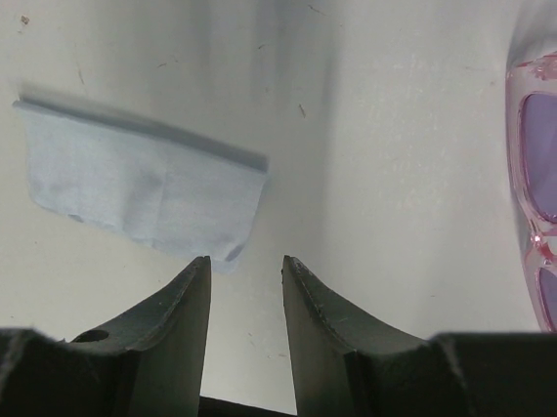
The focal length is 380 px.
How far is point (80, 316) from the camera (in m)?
0.274
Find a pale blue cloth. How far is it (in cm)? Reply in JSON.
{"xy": [137, 185], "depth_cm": 21.2}
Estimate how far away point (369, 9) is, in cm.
15.1
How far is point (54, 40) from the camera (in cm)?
18.7
